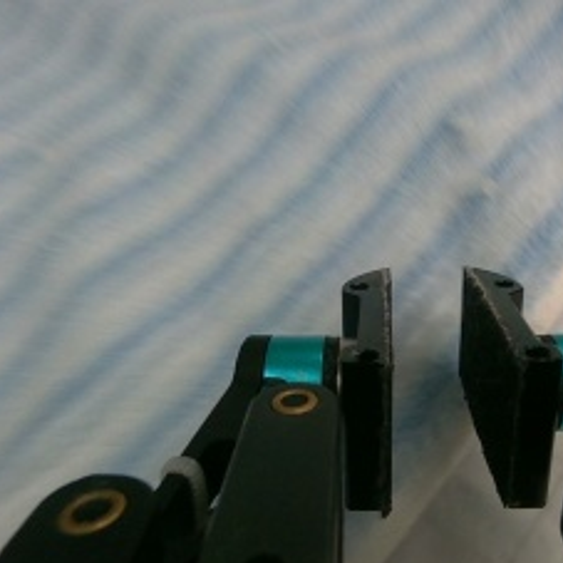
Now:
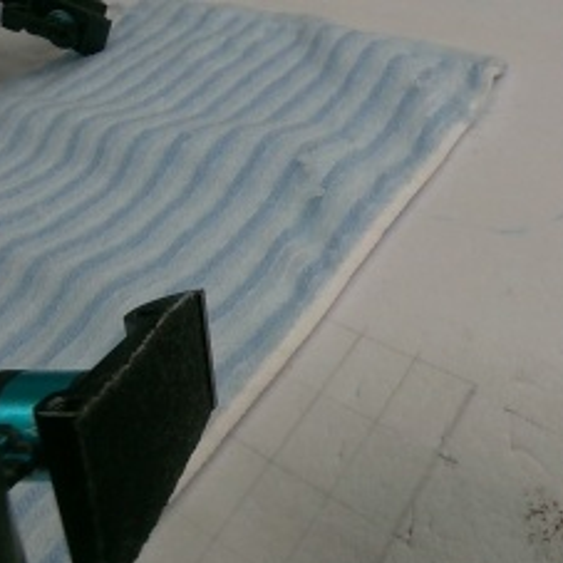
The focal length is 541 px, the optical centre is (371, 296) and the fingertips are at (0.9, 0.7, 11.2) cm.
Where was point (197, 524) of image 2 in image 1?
out of view
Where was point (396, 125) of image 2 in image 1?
out of view
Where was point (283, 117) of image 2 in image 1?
[419, 37]
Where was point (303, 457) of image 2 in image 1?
out of view
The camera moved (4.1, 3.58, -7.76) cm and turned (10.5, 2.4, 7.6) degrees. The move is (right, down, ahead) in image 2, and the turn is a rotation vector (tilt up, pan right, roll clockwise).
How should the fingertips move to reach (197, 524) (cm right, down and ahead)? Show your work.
Same point in image 1: out of view, so can't triangulate
Depth ≈ 13.9 cm
Right of the camera = (x - centre x) · depth / focal length = (197 - 371) · 13.9 / 541 = -4.5 cm
Down from the camera = (y - centre y) · depth / focal length = (524 - 296) · 13.9 / 541 = 5.9 cm
From the fingertips = (right, down, depth) - fingertips = (-4.5, 5.9, 13.9) - (0.9, 0.7, 11.2) = (-5.4, 5.2, 2.7) cm
If I closed now, would that point be between the fingertips? no
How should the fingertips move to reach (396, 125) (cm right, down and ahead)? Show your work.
Same point in image 1: out of view, so can't triangulate
Depth ≈ 24.4 cm
Right of the camera = (x - centre x) · depth / focal length = (396 - 371) · 24.4 / 541 = 1.1 cm
Down from the camera = (y - centre y) · depth / focal length = (125 - 296) · 24.4 / 541 = -7.7 cm
From the fingertips = (right, down, depth) - fingertips = (1.1, -7.7, 24.4) - (0.9, 0.7, 11.2) = (0.2, -8.4, 13.2) cm
If I closed now, would that point be between the fingertips? no
